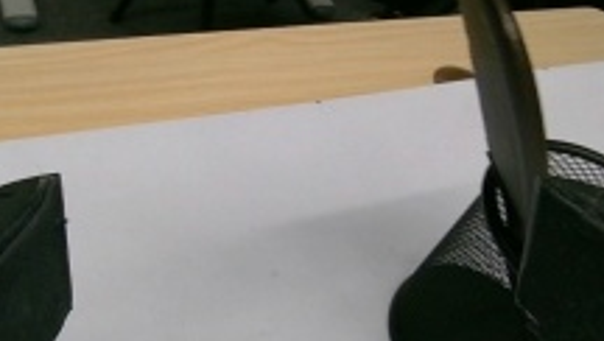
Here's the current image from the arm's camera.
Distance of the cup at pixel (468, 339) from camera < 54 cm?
yes
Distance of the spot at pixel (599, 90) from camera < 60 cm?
yes
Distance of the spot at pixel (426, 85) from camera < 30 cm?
no
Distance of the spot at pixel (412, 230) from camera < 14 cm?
no
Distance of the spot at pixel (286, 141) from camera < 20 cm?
no
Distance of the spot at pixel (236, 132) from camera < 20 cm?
no
